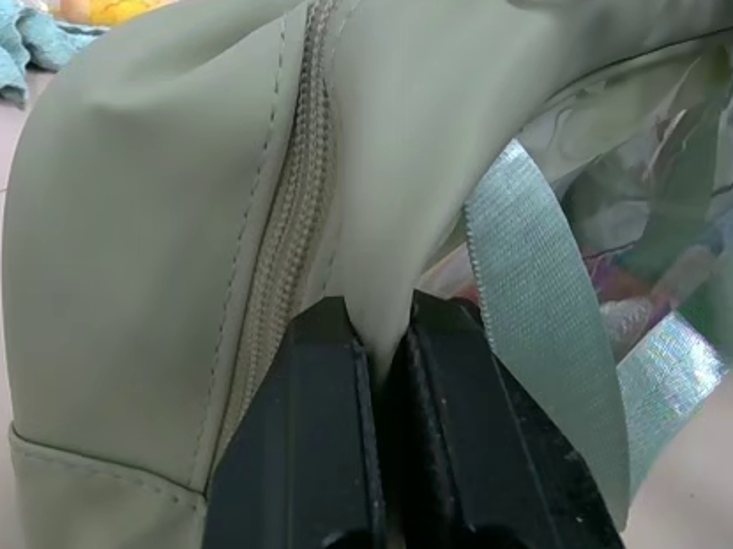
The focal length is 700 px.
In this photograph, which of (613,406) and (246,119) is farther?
(613,406)

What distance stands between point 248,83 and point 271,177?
0.048 ft

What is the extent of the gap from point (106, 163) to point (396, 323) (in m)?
0.056

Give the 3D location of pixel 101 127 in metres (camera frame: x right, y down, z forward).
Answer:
(-0.042, -0.024, 0.108)

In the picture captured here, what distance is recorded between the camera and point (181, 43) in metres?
0.115

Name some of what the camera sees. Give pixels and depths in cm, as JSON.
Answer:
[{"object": "zipper", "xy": [292, 165], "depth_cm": 10.2}]

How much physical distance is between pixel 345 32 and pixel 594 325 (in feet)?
0.210

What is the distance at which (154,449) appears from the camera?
12.0 centimetres

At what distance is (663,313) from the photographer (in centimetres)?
21.9

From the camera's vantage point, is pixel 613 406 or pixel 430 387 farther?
pixel 613 406

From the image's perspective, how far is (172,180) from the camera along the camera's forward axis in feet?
0.352

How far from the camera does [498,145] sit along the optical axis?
0.328 feet

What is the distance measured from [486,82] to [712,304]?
0.156m

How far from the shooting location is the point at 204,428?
11.5cm

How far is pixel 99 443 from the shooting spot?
4.85 inches

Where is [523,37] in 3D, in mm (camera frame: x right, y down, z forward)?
(24, -36, 108)

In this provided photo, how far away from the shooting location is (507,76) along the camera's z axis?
0.342 feet

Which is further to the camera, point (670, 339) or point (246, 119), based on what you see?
point (670, 339)
